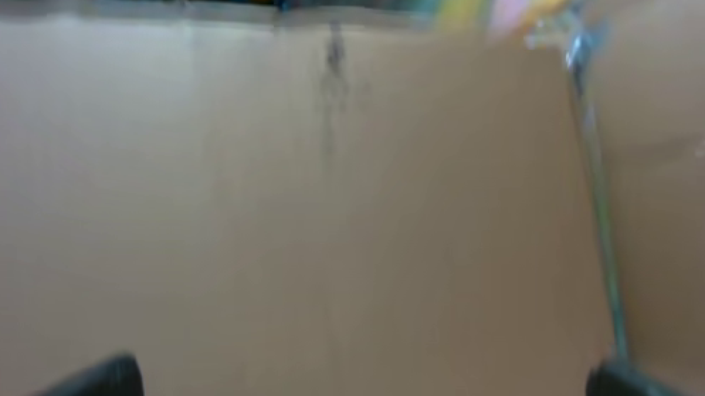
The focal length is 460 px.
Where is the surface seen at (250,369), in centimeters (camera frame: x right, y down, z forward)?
(-14.5, 24.6, 65.2)

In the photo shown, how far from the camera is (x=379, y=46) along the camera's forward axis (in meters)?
0.832

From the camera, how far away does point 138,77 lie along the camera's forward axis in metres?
0.656

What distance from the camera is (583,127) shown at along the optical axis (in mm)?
1014

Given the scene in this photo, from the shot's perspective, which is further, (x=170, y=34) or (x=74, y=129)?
(x=170, y=34)

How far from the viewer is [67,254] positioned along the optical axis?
0.582 m

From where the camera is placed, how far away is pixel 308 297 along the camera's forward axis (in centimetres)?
70.5

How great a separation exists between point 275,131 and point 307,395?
0.405 metres

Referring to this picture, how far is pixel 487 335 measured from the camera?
0.837 m

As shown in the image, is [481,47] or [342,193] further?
[481,47]

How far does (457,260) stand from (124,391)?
0.787 metres

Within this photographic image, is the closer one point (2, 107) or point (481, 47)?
point (2, 107)

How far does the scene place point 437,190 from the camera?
840 millimetres

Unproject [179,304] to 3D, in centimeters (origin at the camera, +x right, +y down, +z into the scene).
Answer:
(-23.5, 14.5, 62.7)

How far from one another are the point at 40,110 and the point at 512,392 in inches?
34.74

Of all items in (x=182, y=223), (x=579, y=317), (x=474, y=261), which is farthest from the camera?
(x=579, y=317)

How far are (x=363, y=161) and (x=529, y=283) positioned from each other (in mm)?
423

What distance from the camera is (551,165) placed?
38.43 inches

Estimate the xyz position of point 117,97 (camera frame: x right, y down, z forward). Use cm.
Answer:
(-32.1, -13.7, 64.1)

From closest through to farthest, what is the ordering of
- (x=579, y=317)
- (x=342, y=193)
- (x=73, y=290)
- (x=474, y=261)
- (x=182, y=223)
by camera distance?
(x=73, y=290) < (x=182, y=223) < (x=342, y=193) < (x=474, y=261) < (x=579, y=317)

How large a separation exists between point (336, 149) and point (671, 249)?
660 mm

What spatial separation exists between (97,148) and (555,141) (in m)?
0.867

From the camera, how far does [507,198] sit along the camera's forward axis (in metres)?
0.909
